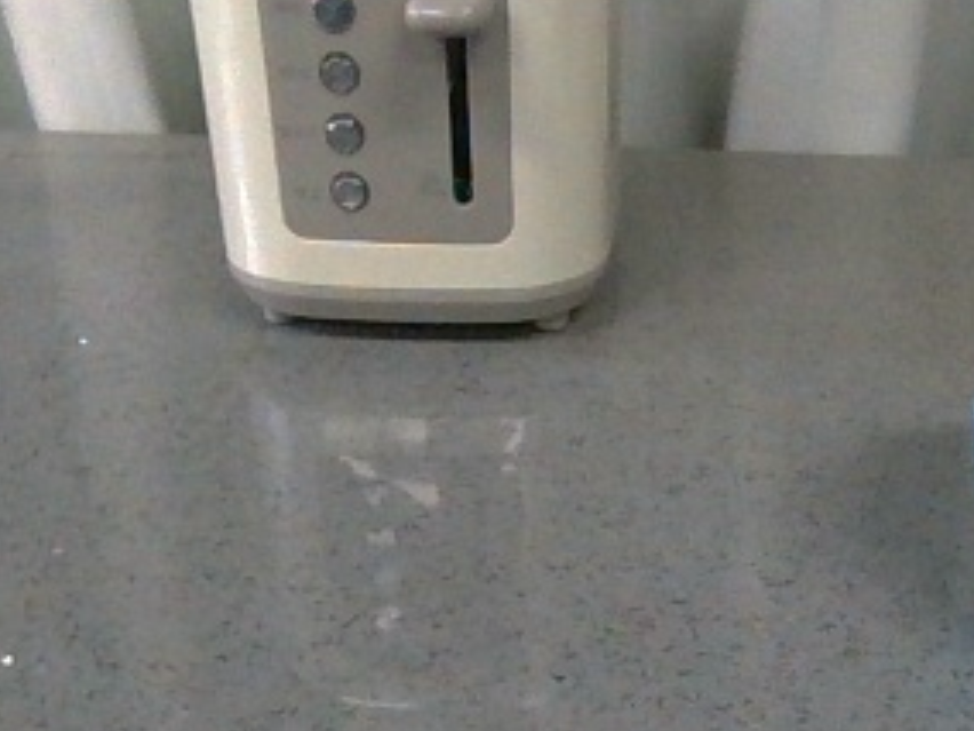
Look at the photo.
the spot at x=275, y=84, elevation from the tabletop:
0.100 m.
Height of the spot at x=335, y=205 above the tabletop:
0.058 m.
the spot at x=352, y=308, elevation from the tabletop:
0.017 m.
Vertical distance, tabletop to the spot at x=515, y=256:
0.039 m.
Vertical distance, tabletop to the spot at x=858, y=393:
0.000 m.
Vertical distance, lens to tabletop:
0.219 m.
